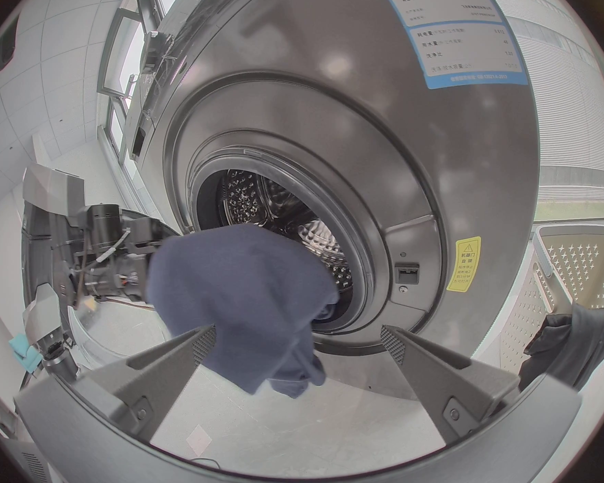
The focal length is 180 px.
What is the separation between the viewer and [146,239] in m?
0.162

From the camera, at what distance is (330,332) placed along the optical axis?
0.891 feet

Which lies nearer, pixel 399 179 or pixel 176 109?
pixel 399 179

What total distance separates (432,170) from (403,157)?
0.065ft

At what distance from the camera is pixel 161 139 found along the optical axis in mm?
197

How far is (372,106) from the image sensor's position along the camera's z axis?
0.085 m

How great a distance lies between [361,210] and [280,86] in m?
0.113

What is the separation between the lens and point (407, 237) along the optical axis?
0.128 metres

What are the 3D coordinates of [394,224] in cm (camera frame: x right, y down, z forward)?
(7.2, -1.3, 13.0)

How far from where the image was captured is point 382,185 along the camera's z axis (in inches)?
4.59

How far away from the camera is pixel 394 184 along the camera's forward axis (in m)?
0.111

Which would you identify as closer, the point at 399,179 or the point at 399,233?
the point at 399,179

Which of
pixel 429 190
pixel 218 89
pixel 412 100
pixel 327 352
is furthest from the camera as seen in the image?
pixel 327 352

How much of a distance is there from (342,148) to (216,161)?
14.1cm

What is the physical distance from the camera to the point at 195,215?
276 mm

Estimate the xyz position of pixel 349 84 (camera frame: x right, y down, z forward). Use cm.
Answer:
(3.0, -9.3, 8.2)

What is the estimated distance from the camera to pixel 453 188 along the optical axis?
0.088 m

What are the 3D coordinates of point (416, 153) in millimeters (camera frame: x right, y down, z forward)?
(70, -52, 89)

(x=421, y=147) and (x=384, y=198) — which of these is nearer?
(x=421, y=147)

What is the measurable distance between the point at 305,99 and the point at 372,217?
102mm

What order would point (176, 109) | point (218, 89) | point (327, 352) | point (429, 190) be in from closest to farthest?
1. point (429, 190)
2. point (218, 89)
3. point (176, 109)
4. point (327, 352)

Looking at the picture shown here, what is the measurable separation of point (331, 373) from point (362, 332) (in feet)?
0.962

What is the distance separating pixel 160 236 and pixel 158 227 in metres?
0.011
